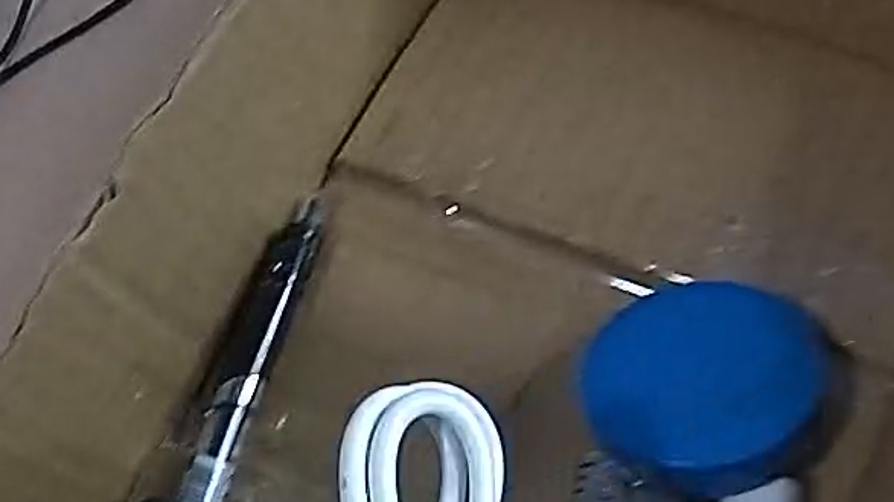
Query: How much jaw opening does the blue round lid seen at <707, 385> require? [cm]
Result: approximately 5.0 cm
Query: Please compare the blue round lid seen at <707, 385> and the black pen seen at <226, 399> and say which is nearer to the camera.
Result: the blue round lid
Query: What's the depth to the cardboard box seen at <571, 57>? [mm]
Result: approximately 240 mm
